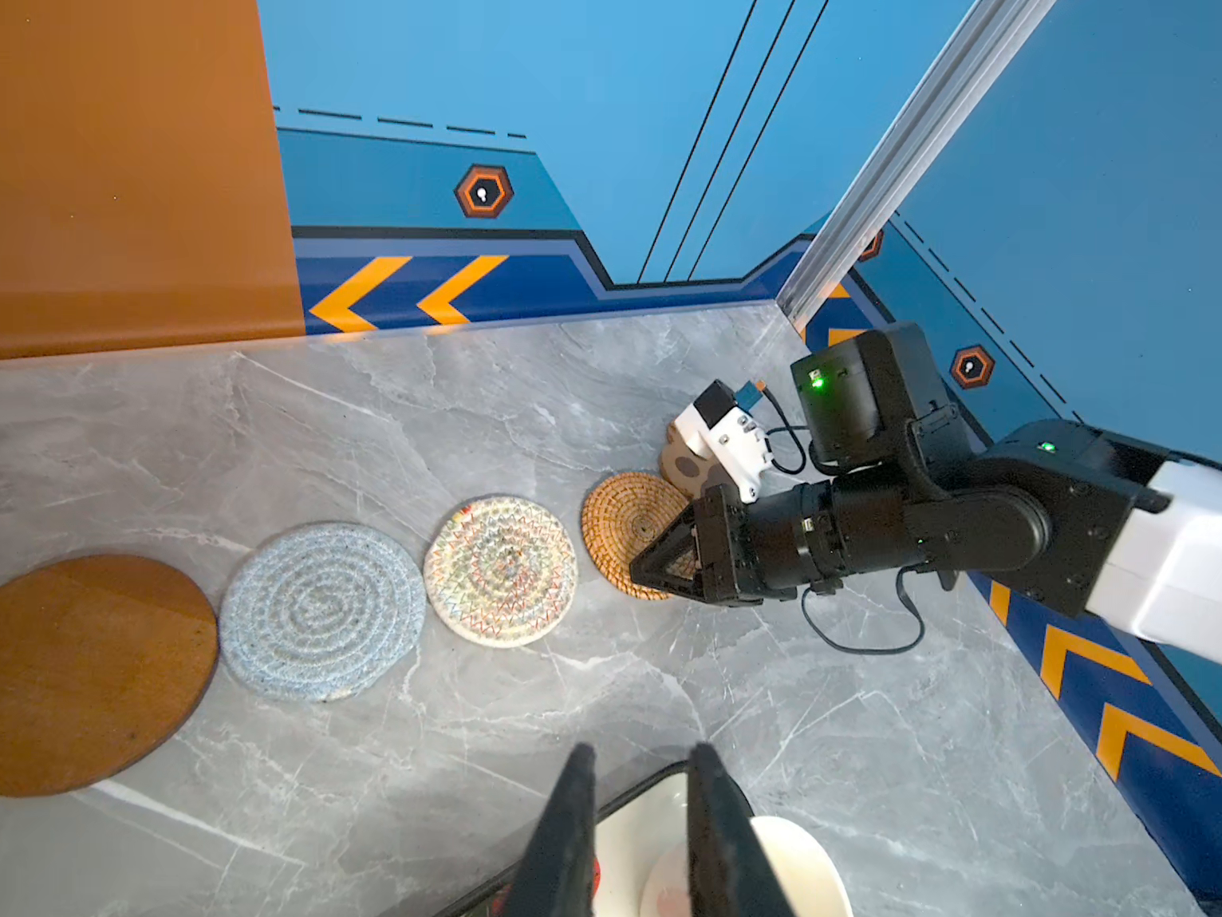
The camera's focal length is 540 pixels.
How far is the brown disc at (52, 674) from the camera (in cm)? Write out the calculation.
Real size ≈ 11.0 cm
Opposite edges: (23, 574), (86, 786)
Apparent size = √((86 − 23)² + (786 − 574)²) = 221 px
Depth = focal length × real size / apparent size = 540 × 11.0 / 221 = 26.9 cm
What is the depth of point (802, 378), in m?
0.30
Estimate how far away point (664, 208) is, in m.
0.53
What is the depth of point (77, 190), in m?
0.30
